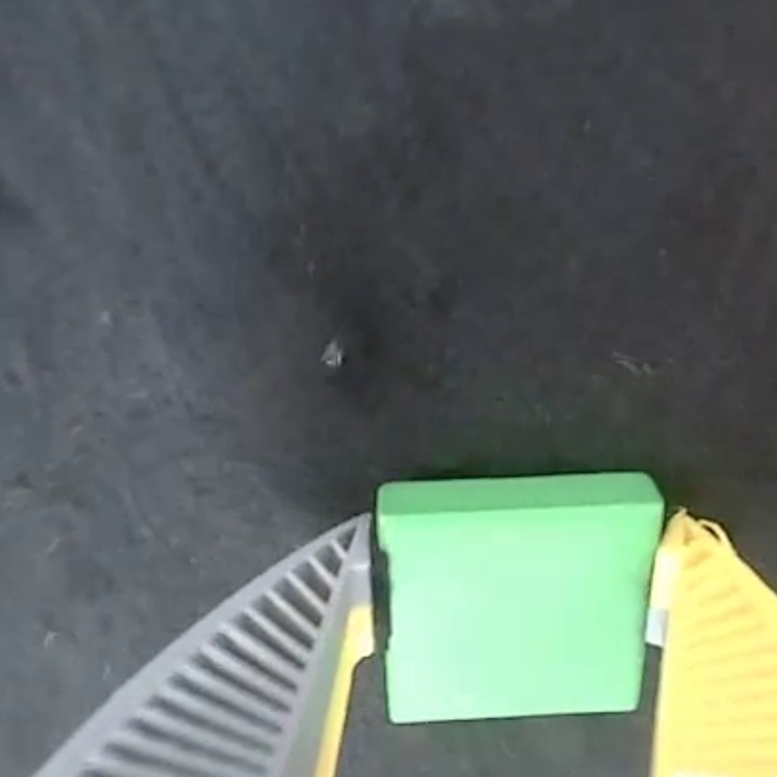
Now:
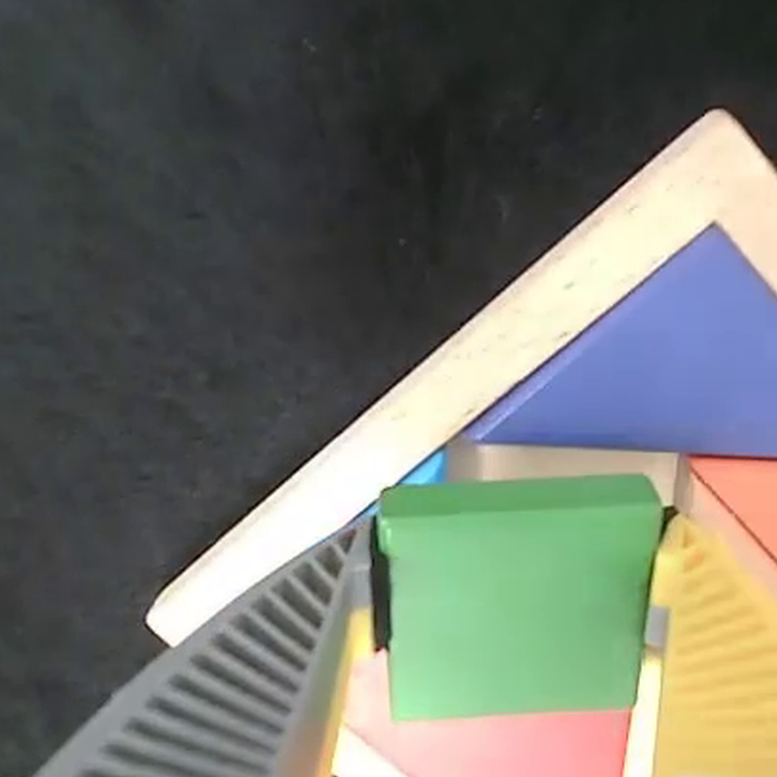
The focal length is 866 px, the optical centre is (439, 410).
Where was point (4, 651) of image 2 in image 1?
out of view
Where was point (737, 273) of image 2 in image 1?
out of view
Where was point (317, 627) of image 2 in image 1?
on the gripper
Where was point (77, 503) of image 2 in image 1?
out of view
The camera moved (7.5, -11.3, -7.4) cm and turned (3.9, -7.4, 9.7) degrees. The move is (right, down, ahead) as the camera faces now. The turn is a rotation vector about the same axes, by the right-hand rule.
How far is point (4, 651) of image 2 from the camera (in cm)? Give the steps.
In image 1: out of view, so can't triangulate
Depth: about 15.6 cm
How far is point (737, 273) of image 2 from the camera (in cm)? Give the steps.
In image 1: out of view, so can't triangulate
Depth: about 12.0 cm
